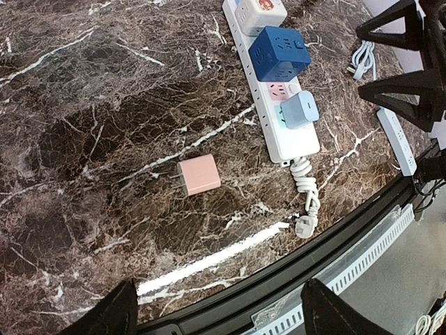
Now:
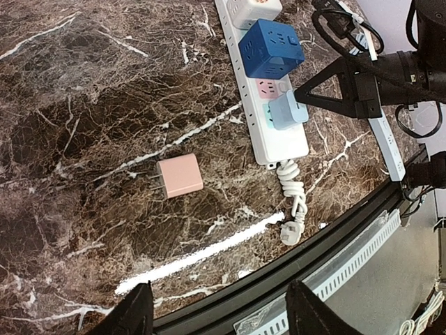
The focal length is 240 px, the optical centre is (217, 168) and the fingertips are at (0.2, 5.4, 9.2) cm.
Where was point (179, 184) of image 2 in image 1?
[198, 183]
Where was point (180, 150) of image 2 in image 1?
[199, 151]
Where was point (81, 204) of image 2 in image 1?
[108, 203]
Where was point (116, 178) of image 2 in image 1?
[140, 178]
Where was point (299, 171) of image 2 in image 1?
[311, 168]
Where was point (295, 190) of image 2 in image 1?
[308, 185]
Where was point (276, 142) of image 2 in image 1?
[288, 141]
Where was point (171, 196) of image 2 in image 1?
[191, 194]
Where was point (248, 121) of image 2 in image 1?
[261, 123]
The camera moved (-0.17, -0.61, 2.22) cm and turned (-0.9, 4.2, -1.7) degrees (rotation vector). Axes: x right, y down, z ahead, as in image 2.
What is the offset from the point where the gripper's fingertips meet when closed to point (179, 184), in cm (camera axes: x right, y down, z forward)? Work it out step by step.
Same point in image 1: (198, 183)
Lens distortion: small
Without the rotation = (198, 183) rotated by (0.9, -4.2, 1.7) degrees = (180, 178)
Shift in y = 178 − 184 = -6 px, too small to triangulate
Estimated depth ≈ 25.5 cm
Right of the camera = (x − centre x) × depth / focal length = (179 − 217) × 25.5 / 240 = -4.0 cm
Down from the camera = (y − centre y) × depth / focal length = (184 − 168) × 25.5 / 240 = 1.7 cm
From the fingertips = (right, down, depth) − fingertips = (-4.0, 1.7, 25.5) − (0.2, 5.4, 9.2) = (-4.2, -3.7, 16.3) cm
Between the fingers? no
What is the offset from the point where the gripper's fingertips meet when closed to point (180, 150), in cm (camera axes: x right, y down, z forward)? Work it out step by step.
Same point in image 1: (199, 151)
Lens distortion: small
Without the rotation = (199, 151) rotated by (0.9, -4.2, 1.7) degrees = (182, 146)
Shift in y = 146 − 150 = -4 px, too small to triangulate
Estimated depth ≈ 28.9 cm
Right of the camera = (x − centre x) × depth / focal length = (180 − 217) × 28.9 / 240 = -4.5 cm
Down from the camera = (y − centre y) × depth / focal length = (150 − 168) × 28.9 / 240 = -2.2 cm
From the fingertips = (right, down, depth) − fingertips = (-4.5, -2.2, 28.9) − (0.2, 5.4, 9.2) = (-4.7, -7.6, 19.7) cm
Between the fingers? no
